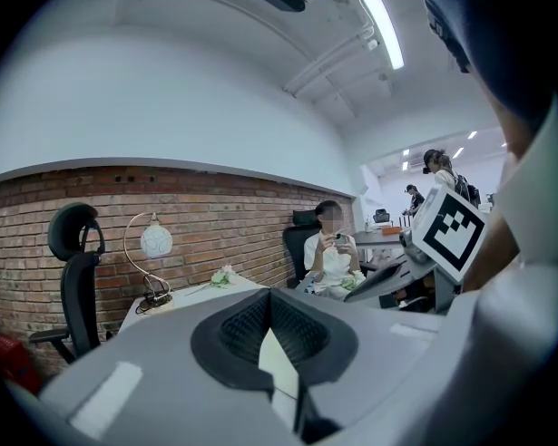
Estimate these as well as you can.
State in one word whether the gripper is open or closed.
Closed
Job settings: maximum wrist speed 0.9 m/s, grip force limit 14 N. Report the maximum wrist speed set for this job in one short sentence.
The maximum wrist speed is 0.9 m/s.
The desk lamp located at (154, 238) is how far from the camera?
roughly 0.42 m
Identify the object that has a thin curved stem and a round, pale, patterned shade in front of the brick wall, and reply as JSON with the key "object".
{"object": "lamp"}
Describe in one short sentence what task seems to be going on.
No clear task is visible; the gripper is simply pointed across an office with desks, chairs and people.
